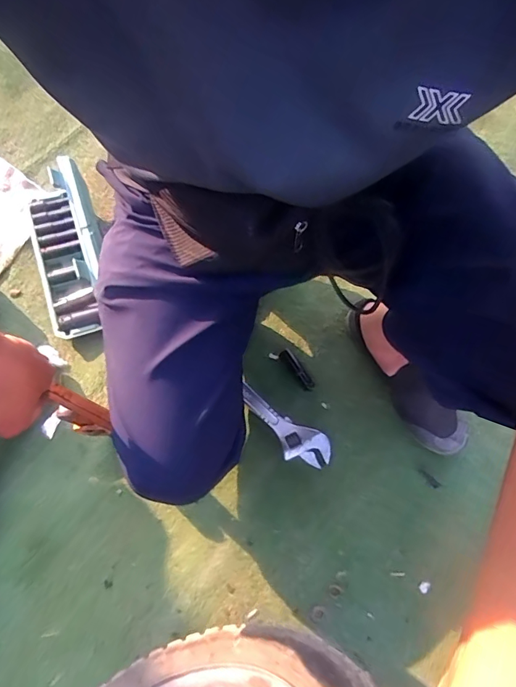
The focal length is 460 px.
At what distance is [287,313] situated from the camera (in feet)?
2.67

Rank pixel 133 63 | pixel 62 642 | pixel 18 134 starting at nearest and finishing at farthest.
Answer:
pixel 133 63 < pixel 62 642 < pixel 18 134

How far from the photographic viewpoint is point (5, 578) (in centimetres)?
71.1

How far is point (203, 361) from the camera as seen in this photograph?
20.56 inches

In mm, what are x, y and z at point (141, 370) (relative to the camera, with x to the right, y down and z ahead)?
(-130, 31, 510)

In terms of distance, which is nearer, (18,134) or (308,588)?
(308,588)

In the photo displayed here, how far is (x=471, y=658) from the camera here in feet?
0.89

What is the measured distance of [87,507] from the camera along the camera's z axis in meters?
0.73

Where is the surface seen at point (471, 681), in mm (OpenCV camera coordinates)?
(123, 195, 262)

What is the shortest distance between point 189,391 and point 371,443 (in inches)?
14.25

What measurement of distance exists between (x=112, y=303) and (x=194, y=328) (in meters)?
0.10

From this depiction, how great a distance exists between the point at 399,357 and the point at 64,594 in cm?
63.0

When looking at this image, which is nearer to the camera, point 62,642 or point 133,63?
point 133,63

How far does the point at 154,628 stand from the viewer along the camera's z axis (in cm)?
68.2

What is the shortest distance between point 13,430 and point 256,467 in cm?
40.3

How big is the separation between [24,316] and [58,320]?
11.2cm

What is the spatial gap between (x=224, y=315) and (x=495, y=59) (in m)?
0.36

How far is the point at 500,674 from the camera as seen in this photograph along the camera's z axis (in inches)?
9.98

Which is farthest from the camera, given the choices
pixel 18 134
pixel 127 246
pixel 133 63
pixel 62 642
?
pixel 18 134

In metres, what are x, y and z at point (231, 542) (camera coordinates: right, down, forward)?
(-0.041, 0.311, 0.711)

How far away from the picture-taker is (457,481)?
72.2cm

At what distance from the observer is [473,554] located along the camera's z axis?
27.07 inches
